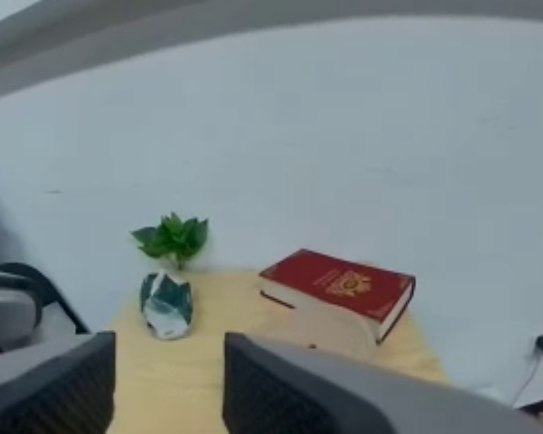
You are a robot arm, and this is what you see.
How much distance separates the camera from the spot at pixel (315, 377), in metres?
0.082 m
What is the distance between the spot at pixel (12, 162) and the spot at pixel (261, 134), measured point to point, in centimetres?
82.2 cm
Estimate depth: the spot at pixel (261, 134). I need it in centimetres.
72.7 cm
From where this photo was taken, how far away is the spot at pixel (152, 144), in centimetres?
72.9 cm
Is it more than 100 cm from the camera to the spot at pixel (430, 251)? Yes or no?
no
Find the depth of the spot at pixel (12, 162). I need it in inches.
28.9 in
